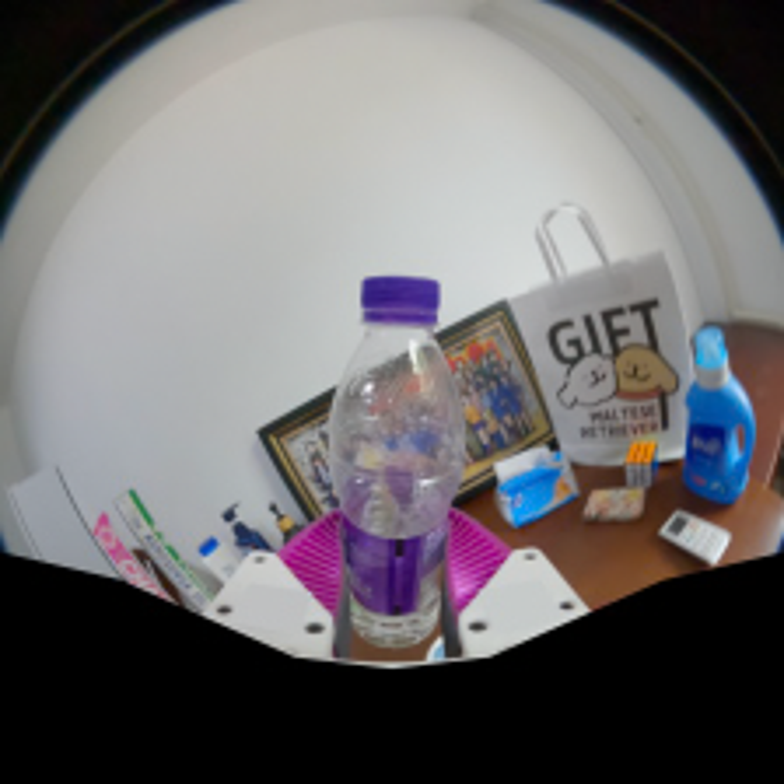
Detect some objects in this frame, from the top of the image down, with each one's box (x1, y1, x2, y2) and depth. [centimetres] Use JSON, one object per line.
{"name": "white gift bag", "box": [511, 203, 693, 466], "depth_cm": 37.4}
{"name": "framed group photo", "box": [259, 301, 553, 522], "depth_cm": 62.1}
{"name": "blue tissue pack", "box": [497, 448, 578, 528], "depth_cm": 46.1}
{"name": "small snack packet", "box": [584, 486, 644, 522], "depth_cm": 33.3}
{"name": "dark blue pump bottle", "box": [224, 504, 273, 553], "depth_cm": 52.8}

